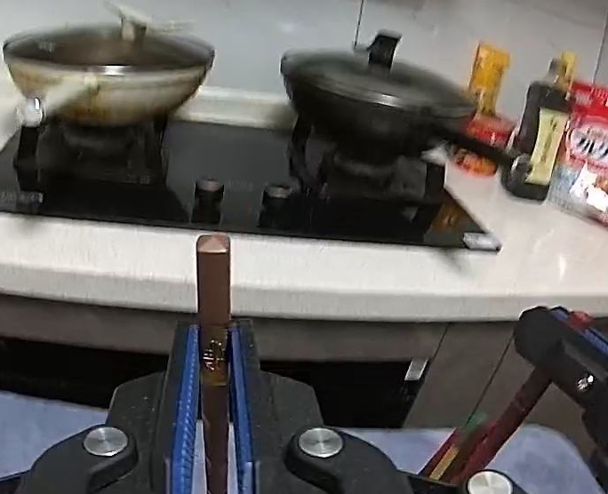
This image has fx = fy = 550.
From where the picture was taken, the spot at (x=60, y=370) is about 63.6 cm away.
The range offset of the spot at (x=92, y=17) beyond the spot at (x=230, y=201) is 18.8 cm.
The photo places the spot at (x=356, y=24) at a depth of 105.3 cm.
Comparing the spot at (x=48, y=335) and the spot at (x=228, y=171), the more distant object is the spot at (x=228, y=171).
